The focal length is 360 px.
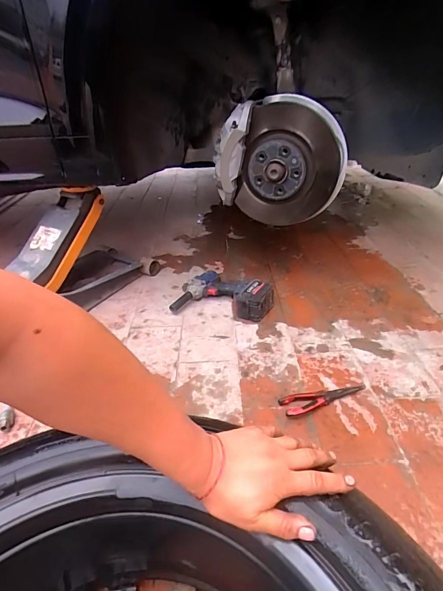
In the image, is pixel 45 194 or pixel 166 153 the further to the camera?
pixel 45 194

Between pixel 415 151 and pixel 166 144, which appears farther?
pixel 166 144

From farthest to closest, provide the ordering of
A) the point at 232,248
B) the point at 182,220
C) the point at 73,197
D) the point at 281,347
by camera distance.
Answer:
the point at 182,220
the point at 232,248
the point at 73,197
the point at 281,347

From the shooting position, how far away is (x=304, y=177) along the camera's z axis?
102.7cm

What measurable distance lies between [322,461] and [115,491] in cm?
24.3

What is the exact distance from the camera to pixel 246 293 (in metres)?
1.065

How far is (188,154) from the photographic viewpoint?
1.391 m

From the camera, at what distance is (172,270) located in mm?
1350

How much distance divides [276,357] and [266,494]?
58.8cm

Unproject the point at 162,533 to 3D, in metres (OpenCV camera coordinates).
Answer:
(-0.073, 0.293, 0.439)

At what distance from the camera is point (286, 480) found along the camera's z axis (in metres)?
0.371

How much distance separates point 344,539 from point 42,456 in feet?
1.164

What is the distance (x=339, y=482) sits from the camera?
385 mm

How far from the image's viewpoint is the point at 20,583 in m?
0.418

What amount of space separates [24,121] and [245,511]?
3.065 feet

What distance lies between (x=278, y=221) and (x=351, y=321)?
0.384 m

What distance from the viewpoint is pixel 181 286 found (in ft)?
4.147

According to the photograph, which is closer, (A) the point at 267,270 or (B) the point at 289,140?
(B) the point at 289,140

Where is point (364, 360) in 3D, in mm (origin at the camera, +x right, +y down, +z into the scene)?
(368, 167, 920)

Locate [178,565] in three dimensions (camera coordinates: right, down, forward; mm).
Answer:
(-55, 350, 462)

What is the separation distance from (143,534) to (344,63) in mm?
1338

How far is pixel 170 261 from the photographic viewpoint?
1.419 meters

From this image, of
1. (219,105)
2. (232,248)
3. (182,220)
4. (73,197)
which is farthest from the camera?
(182,220)
